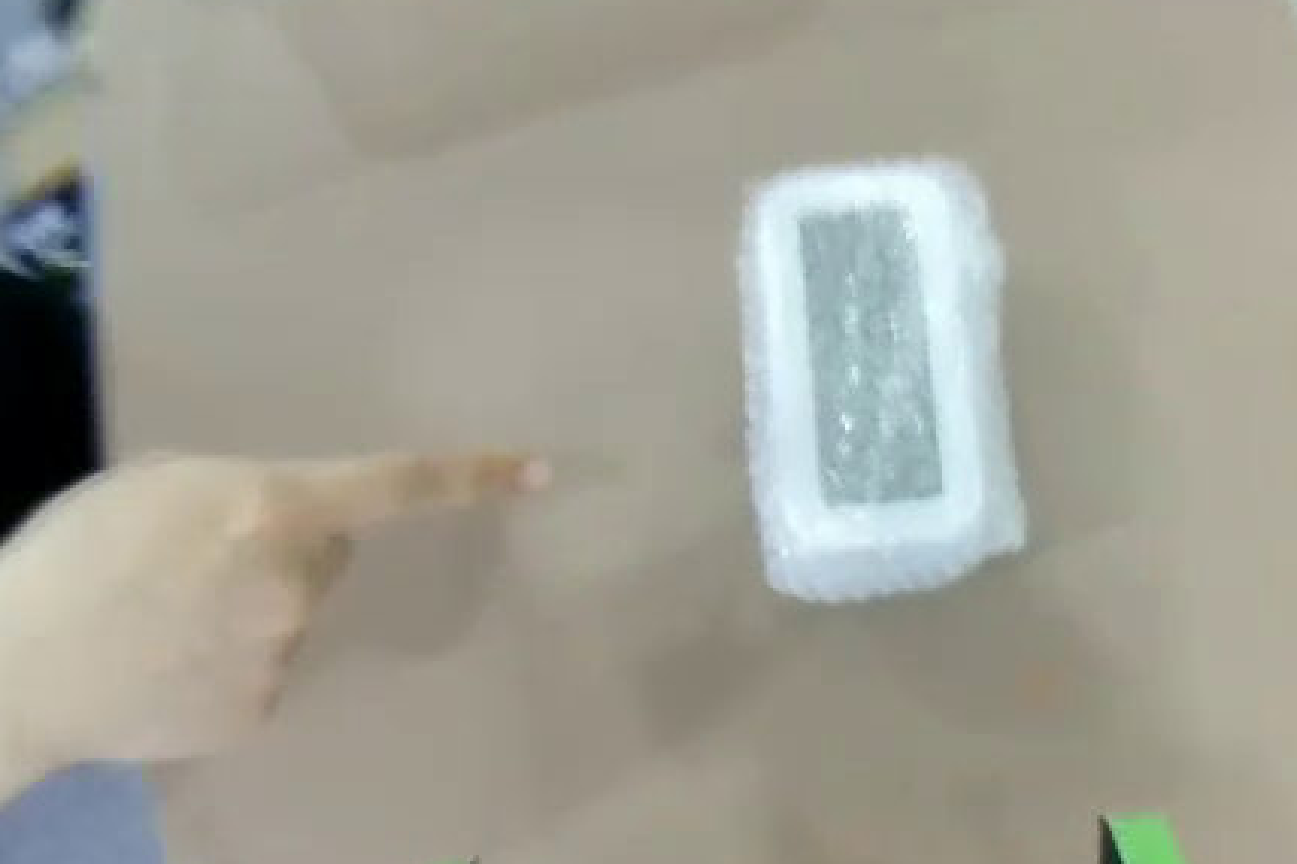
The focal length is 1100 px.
**Question:** The wrapped clock @ x=880, y=371, length end to end?
**Answer:** roughly 15.3 centimeters

**Question:** From the camera, how far is the wrapped clock @ x=880, y=371?
**Answer:** roughly 36.6 centimeters

**Question:** the wrapped clock @ x=880, y=371 broader than 4.5 centimeters
Reply YES or NO.
**Answer:** YES

